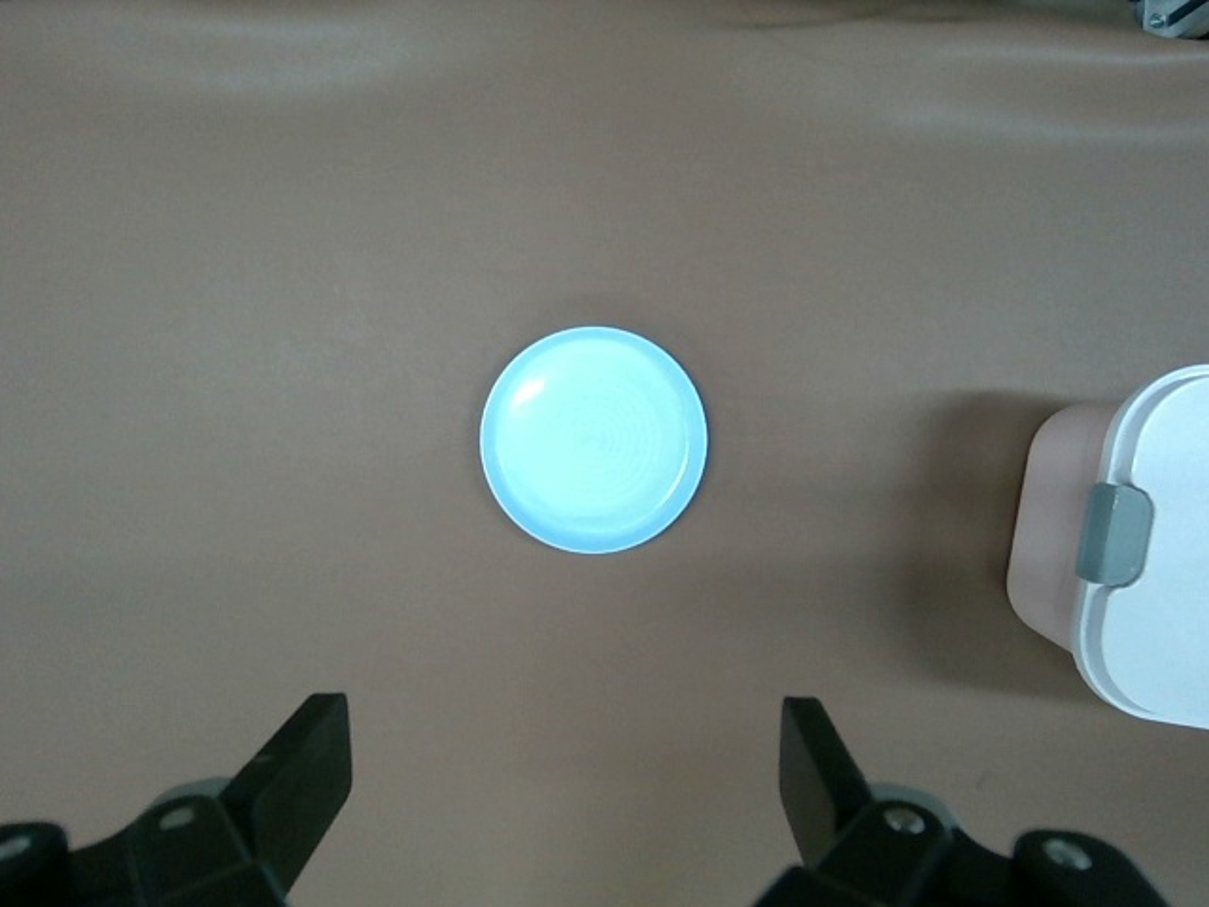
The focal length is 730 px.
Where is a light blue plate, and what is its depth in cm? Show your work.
Position in the image: (594, 439)
Edges: (480, 441), (707, 441)
Size in the image = 707 - 480 = 227 px
Physical size ≈ 18.6 cm
Distance = focal length · physical size / size in the image = 730 · 18.6 / 227 = 59.8 cm
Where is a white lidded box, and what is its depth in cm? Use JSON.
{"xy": [1153, 547], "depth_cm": 47.0}
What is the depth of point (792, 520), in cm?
62.5
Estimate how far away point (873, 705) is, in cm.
63.5
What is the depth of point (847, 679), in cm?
63.3
